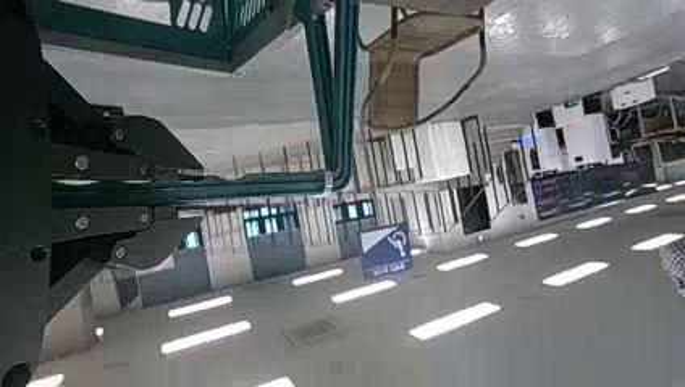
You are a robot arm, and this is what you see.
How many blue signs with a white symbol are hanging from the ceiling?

Just one

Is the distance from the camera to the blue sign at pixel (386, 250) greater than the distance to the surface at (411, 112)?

Yes

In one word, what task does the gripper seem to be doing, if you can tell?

Unclear

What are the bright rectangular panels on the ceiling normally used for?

Lighting the room

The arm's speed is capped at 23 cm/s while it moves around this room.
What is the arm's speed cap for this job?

23 cm/s

